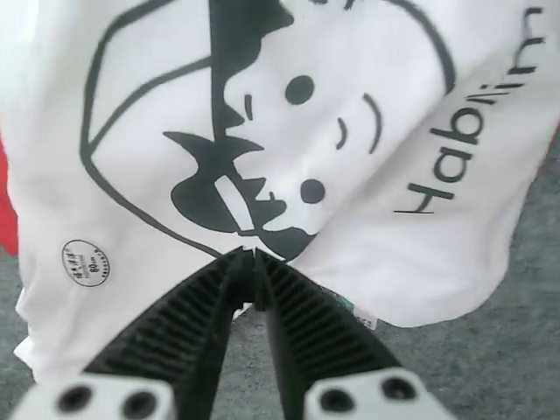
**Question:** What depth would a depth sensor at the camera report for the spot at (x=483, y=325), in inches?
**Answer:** 9.3

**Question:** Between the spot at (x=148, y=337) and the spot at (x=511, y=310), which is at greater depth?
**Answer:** spot at (x=511, y=310)

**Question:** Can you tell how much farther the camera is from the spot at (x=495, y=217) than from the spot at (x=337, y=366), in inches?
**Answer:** 5.1

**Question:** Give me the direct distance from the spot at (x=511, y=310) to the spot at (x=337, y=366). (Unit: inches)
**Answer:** 7.8

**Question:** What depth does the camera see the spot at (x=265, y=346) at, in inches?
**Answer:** 9.6

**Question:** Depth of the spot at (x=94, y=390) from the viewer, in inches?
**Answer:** 2.9

